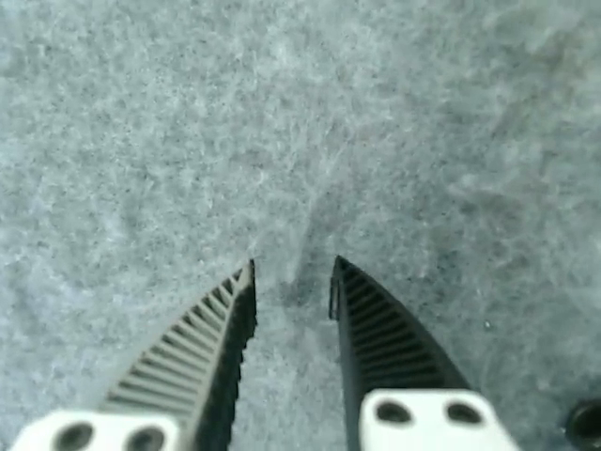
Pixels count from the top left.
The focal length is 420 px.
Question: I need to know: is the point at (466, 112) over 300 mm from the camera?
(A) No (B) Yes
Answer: A

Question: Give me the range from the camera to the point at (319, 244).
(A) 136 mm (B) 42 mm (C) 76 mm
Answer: A

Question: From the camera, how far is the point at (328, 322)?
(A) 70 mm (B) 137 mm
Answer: B

